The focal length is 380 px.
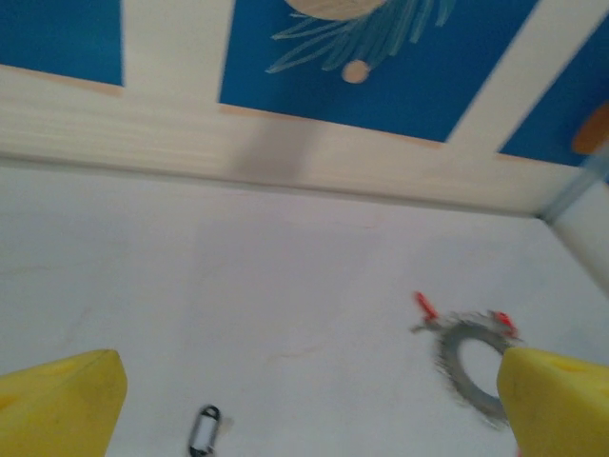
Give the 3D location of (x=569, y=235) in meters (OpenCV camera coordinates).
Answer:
(0.613, 0.018, 0.858)

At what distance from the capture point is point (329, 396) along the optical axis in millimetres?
422

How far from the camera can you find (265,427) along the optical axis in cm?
37.9

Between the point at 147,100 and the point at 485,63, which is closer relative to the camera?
the point at 147,100

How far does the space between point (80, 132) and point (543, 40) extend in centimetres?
71.1

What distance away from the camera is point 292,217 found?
0.609 m

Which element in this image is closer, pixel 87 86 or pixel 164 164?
pixel 87 86

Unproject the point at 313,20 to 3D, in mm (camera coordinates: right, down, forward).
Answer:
(11, -271, 486)

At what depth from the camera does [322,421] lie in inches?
15.77

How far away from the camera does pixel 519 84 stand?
625 millimetres

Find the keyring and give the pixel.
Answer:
(451,361)

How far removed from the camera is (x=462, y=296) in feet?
1.973

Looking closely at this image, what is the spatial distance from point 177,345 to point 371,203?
0.431 m

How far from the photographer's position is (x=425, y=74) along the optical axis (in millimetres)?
576

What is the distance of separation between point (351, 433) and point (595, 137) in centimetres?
76.4

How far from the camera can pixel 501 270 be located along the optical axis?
2.228 feet

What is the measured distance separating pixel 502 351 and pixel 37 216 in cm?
66.2

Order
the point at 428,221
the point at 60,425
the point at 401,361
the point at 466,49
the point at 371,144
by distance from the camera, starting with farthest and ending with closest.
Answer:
the point at 428,221 > the point at 371,144 > the point at 466,49 > the point at 401,361 > the point at 60,425
